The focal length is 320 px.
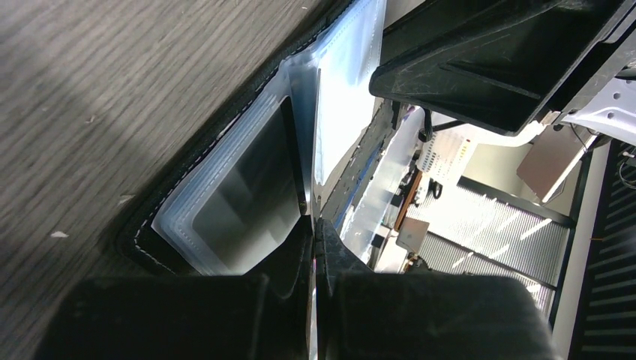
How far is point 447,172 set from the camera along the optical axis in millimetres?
805

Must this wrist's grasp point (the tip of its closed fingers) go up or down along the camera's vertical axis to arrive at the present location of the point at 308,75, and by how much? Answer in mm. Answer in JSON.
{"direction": "up", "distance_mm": 56}

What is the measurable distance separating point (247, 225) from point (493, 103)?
13.8cm

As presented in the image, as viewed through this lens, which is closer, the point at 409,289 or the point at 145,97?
the point at 409,289

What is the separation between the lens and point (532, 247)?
4.014m

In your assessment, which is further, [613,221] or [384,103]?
[613,221]

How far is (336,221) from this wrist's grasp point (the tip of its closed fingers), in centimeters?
15.8

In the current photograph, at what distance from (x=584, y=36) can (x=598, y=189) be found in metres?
5.609

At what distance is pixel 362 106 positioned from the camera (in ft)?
0.611

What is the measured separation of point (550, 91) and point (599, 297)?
4.779 m

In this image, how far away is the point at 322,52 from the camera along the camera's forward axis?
11.7 centimetres

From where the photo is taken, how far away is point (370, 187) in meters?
0.404

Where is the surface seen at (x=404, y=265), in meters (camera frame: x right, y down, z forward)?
(0.273, 0.266, 1.022)

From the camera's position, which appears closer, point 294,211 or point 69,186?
point 69,186

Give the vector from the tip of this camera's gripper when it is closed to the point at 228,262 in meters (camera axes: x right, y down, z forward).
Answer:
(-0.030, 0.012, -0.031)

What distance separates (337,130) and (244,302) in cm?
14.2

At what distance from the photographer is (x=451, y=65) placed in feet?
0.506

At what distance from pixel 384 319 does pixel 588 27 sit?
0.525 feet

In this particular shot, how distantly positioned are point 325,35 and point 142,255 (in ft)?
0.313

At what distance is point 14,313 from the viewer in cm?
6.4

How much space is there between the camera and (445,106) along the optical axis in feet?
0.555

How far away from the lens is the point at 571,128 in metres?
0.901

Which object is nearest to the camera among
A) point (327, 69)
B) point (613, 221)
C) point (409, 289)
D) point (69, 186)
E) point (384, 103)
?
point (409, 289)

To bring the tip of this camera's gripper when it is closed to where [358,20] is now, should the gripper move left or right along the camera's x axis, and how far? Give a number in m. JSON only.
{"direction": "right", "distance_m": 0.020}

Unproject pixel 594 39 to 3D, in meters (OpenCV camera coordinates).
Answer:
(0.110, -0.056, 0.128)

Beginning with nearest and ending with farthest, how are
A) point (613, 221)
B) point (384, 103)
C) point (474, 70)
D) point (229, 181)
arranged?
point (229, 181)
point (474, 70)
point (384, 103)
point (613, 221)

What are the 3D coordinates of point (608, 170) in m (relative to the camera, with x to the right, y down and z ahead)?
(3.929, -0.139, 4.334)
